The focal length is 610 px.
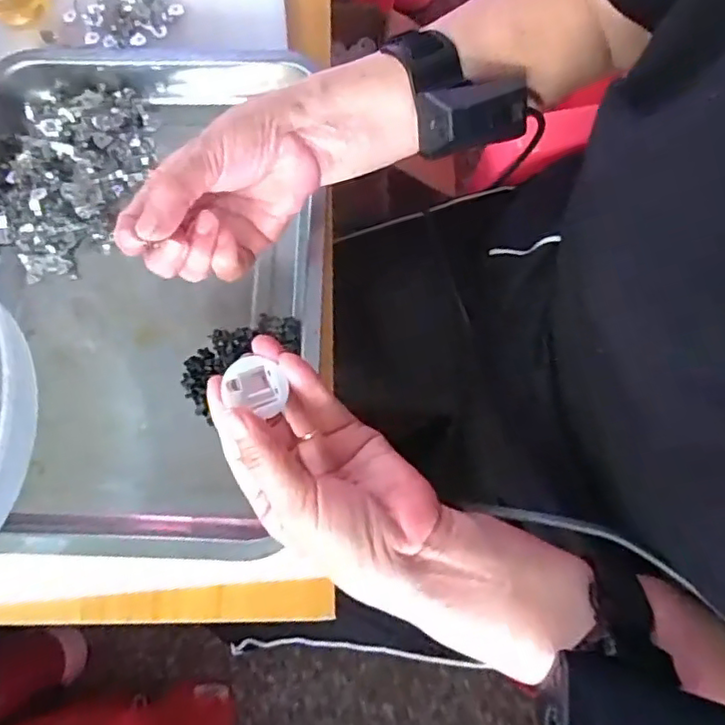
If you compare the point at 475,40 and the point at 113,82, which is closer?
the point at 475,40

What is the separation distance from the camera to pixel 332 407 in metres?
0.331

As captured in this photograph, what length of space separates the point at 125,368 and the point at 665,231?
0.350 metres

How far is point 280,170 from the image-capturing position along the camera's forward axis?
34.4 centimetres

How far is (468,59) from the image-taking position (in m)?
0.362

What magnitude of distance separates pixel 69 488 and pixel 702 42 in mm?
431

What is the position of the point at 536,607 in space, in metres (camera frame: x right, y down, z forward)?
(0.081, 0.113, 0.297)

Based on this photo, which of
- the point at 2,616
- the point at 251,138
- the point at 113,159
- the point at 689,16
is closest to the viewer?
the point at 689,16

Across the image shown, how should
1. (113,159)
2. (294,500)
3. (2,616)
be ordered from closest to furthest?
(294,500) < (2,616) < (113,159)

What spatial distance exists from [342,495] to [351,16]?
80.0 centimetres

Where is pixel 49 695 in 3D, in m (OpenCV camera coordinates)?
(-0.400, 0.421, 0.810)

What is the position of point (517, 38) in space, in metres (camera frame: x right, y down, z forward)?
(0.096, -0.200, 0.357)

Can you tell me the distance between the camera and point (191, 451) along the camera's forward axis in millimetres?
420

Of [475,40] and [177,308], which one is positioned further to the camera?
[177,308]

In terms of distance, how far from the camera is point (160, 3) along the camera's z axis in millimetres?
488

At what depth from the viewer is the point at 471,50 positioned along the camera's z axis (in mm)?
360

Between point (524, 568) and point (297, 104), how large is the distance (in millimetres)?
275

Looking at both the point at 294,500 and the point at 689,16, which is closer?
the point at 689,16

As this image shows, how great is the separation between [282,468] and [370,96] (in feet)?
0.733

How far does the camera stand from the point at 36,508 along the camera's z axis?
1.331 feet

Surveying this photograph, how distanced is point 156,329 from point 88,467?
104 millimetres

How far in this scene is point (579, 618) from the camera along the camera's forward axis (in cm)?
29.7

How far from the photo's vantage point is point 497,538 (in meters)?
0.318
